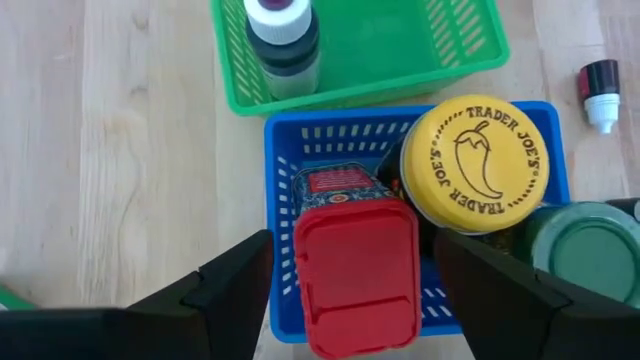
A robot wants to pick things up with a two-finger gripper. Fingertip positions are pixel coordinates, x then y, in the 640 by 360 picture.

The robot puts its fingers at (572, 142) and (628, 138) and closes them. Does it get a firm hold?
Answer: No

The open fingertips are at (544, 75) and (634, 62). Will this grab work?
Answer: Yes

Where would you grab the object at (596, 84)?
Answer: [[566, 102], [622, 99]]

